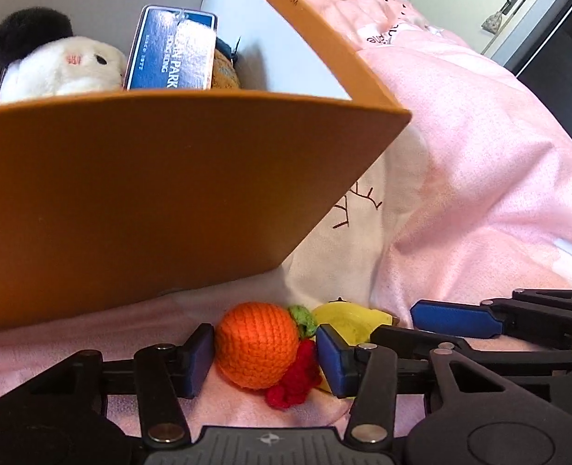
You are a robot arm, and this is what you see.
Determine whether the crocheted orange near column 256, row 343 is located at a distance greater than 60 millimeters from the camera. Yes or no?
yes
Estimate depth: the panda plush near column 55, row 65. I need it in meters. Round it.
approximately 0.11 meters
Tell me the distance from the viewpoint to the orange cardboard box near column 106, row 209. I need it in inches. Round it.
approximately 3 inches
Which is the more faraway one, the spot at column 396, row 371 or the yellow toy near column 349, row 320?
the yellow toy near column 349, row 320
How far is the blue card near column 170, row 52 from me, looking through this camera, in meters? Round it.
approximately 0.14 meters
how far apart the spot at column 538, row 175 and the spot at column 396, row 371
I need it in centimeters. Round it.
approximately 21 centimeters
